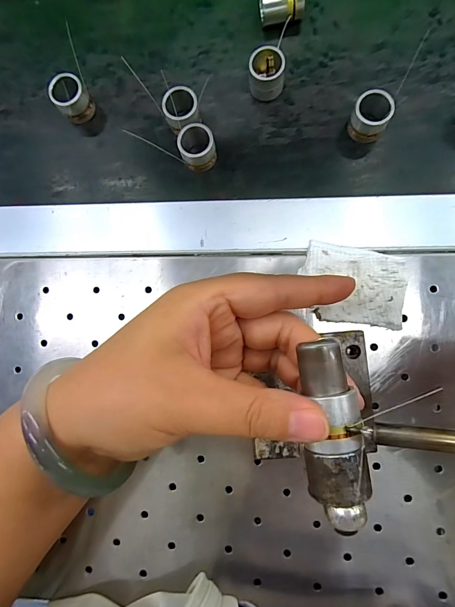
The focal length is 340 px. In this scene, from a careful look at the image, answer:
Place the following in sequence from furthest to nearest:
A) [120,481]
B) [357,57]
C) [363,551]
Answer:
[357,57] > [363,551] > [120,481]

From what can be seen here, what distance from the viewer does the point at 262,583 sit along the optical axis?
9.15 inches

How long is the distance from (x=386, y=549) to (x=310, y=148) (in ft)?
0.913

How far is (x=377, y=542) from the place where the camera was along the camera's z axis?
0.221 m

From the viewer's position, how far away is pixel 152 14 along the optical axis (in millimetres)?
268

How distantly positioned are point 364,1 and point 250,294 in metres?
0.256

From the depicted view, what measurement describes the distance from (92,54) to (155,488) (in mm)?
334

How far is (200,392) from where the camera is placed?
134 mm

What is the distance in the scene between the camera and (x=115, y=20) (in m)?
0.271

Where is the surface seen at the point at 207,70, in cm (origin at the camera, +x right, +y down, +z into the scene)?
(-1.5, -17.9, 25.9)

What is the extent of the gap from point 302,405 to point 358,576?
0.576 ft

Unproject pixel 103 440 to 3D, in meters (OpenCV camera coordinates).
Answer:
(-0.053, 0.059, 0.146)

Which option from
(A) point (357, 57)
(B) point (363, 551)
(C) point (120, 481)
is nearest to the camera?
(C) point (120, 481)

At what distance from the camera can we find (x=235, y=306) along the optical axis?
0.159 metres

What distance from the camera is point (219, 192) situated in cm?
24.9

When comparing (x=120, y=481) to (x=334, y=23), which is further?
(x=334, y=23)

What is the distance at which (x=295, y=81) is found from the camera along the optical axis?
252 mm

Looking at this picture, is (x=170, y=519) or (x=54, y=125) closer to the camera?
(x=170, y=519)

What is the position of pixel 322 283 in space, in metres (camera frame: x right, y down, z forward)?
(0.048, -0.010, 0.170)

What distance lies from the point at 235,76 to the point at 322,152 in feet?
0.296

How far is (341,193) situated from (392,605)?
277mm

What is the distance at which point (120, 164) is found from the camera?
26.3 centimetres
